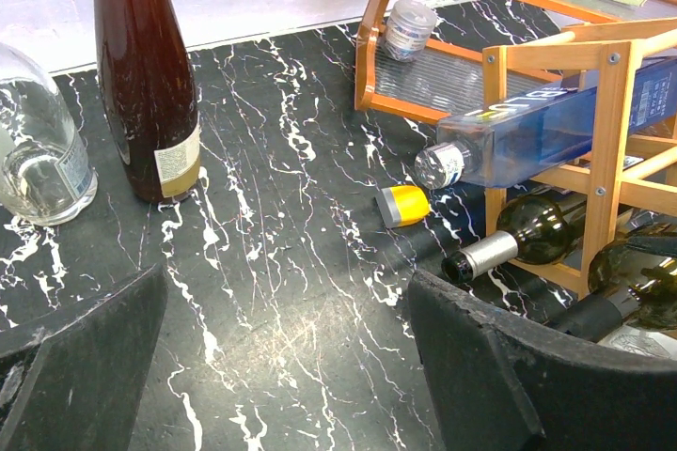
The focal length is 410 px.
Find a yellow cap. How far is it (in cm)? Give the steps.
Pixel: (401, 201)
Edge pixels: (380, 210), (426, 199)
Size in pixels = sqrt((426 - 380)^2 + (210 - 199)^2) = 47 px
Actual size ≈ 5.5 cm
Depth = focal length * actual size / size in pixels = 410 * 5.5 / 47 = 48.0 cm
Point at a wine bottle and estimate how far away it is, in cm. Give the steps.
Pixel: (147, 85)
Edge pixels: (105, 105), (194, 93)
Size in pixels = sqrt((194 - 105)^2 + (105 - 93)^2) = 90 px
Actual size ≈ 6.7 cm
Depth = focal length * actual size / size in pixels = 410 * 6.7 / 90 = 30.5 cm
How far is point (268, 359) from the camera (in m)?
0.380
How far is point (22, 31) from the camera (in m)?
0.437
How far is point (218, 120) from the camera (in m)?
0.483
